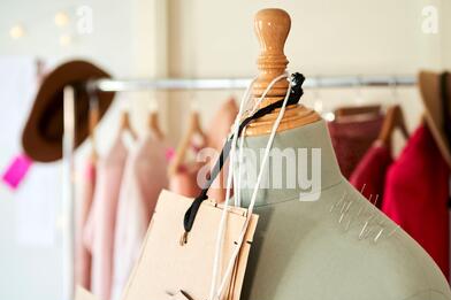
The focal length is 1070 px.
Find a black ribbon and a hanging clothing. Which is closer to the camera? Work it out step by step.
Black ribbon: pixel (228, 145), depth ~ 125.8 cm
Hanging clothing: pixel (430, 210), depth ~ 264.3 cm
Depths: 125.8 < 264.3
Closer: black ribbon
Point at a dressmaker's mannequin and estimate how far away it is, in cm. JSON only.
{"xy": [327, 248], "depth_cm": 125.0}
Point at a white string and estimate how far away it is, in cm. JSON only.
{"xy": [226, 216], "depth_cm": 122.4}
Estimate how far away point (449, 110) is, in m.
2.699
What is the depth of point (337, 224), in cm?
126.9
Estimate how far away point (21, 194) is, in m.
3.896
